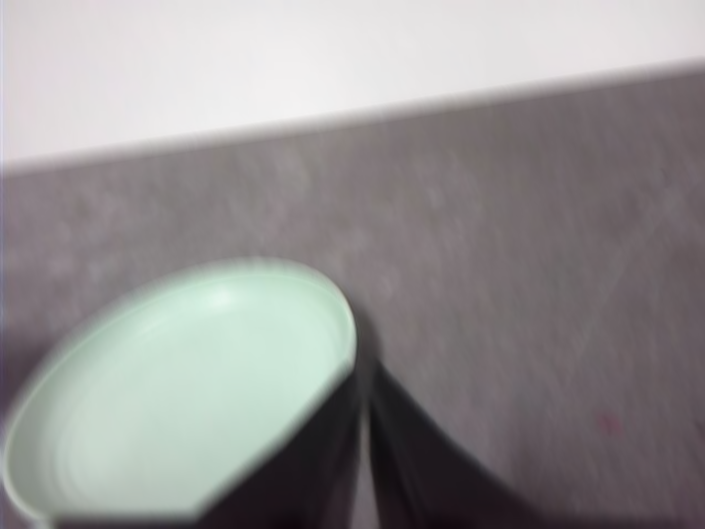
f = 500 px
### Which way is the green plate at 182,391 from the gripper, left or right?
left

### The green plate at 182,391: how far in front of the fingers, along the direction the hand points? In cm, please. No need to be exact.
15

